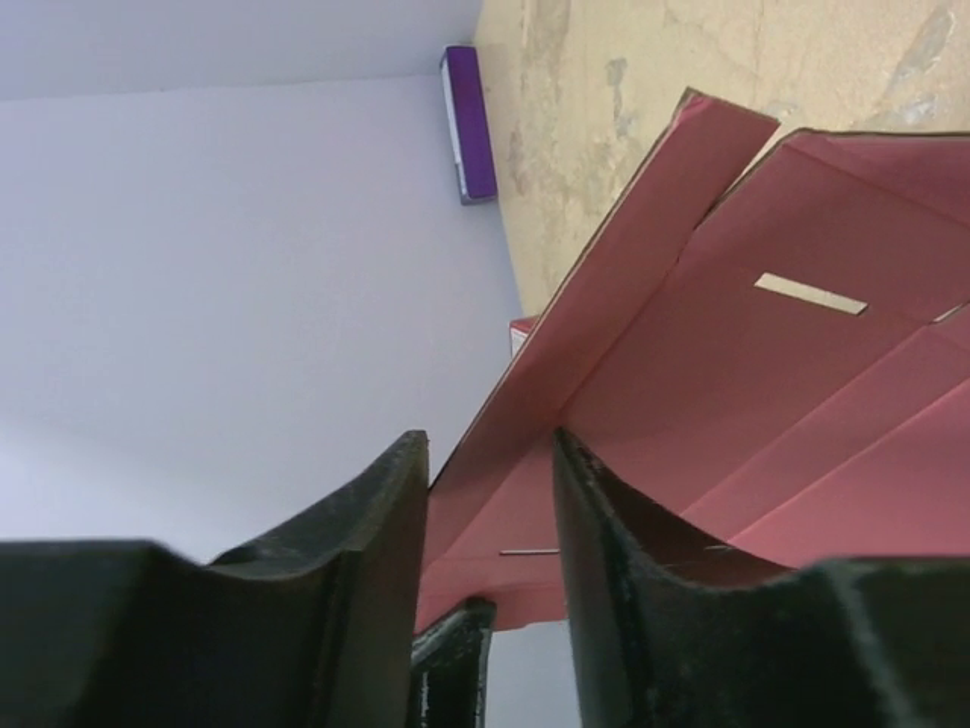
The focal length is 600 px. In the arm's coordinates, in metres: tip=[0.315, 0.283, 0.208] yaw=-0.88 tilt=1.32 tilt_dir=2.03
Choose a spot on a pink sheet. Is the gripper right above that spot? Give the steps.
Pink sheet: pixel (796, 425)
Where the gripper would land: (527, 438)
Error right in the picture ≈ 0.005 m
Error up in the picture ≈ -0.010 m, ignoring height (the point only appears above the landing spot because of the viewpoint)
Picture right, in the arm's axes = (cos(yaw), sin(yaw)) = (cos(-0.88), sin(-0.88)) = (0.637, -0.771)
Picture up, in the arm's axes = (-sin(yaw), cos(yaw)) = (0.771, 0.637)
Move = error right · picture right + error up · picture up = 0.005 · (0.637, -0.771) + (-0.010) · (0.771, 0.637) = (-0.005, -0.010) m
New position = tip + move = (0.315, 0.283) + (-0.005, -0.010) = (0.310, 0.273) m
Distance to move = √((-0.005)² + (-0.010)²) = 0.011 m
Lined up (within 0.02 m)? 0.011 < 0.02, so yes
